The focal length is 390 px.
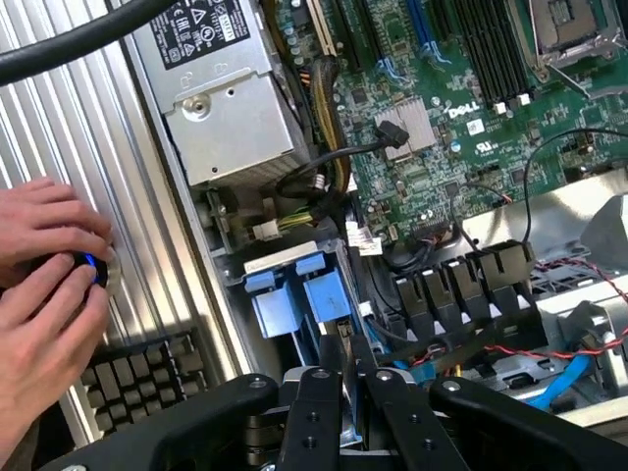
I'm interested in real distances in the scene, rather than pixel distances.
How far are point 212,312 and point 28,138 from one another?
0.26 meters

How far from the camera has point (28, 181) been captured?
0.40m

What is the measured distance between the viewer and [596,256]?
11.89 inches

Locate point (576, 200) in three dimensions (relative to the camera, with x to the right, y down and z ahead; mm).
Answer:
(243, -36, 353)

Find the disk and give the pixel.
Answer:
[344, 342]

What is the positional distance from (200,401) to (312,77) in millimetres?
234

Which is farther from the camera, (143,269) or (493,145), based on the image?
(143,269)

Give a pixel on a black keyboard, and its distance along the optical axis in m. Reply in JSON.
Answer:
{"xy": [137, 377], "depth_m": 0.372}

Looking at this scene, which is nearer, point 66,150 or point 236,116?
point 236,116

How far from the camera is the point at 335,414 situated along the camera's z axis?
8.7cm

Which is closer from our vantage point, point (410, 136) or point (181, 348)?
point (410, 136)

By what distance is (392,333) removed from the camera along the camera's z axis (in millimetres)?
282

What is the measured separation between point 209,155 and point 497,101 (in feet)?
0.82

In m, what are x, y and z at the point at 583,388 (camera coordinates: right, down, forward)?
(0.160, 0.088, 0.226)

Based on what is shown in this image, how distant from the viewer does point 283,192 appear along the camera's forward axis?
1.009ft

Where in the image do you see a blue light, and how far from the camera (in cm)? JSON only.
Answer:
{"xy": [91, 262], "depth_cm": 37.4}

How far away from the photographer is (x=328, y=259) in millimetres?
231

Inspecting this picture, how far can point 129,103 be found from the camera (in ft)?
1.26

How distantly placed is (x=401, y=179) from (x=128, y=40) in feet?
0.78

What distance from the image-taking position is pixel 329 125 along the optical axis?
0.27 meters
